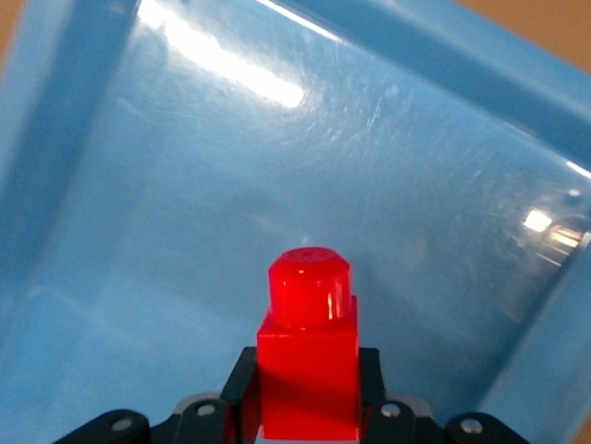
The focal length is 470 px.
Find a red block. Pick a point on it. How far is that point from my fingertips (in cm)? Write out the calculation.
Where the fingertips would meet: at (309, 393), depth ≈ 16.4 cm
Red block: at (306, 333), depth ≈ 14.1 cm
Forward = object depth − fingertip depth = 14.1 − 16.4 = -2.3 cm
Right of the fingertips ≈ 0.1 cm
Down from the fingertips ≈ -2.7 cm
Distance = √(forward² + right² + down²) = √((-2.3)² + 0.1² + (-2.7)²) = 3.5 cm
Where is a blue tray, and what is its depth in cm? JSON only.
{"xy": [224, 96], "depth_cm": 20.0}
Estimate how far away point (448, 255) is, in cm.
21.1
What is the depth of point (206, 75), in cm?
19.8
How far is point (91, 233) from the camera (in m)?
0.213
